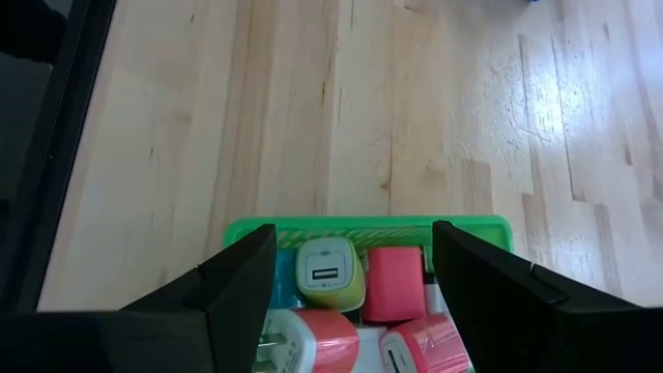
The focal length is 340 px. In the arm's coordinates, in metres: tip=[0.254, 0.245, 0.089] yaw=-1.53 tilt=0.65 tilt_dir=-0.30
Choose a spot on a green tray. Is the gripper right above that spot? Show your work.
Green tray: pixel (362, 224)
Where the gripper would land: (322, 250)
Error right in the image ≈ 0.018 m
Error up in the image ≈ 0.012 m
Image right, in the arm's axes = (cos(yaw), sin(yaw)) = (cos(-1.53), sin(-1.53)) = (0.041, -0.999)
Image up, in the arm's axes = (-sin(yaw), cos(yaw)) = (0.999, 0.041)
Move = error right × image right + error up × image up = 0.018 × (0.041, -0.999) + 0.012 × (0.999, 0.041) = (0.013, -0.017) m
New position = tip + move = (0.254, 0.245) + (0.013, -0.017) = (0.267, 0.228) m
Length of the move = √(0.013² + (-0.017)²) = 0.021 m
Lined up (within 0.02 m)? 0.021 ≥ 0.02, so no
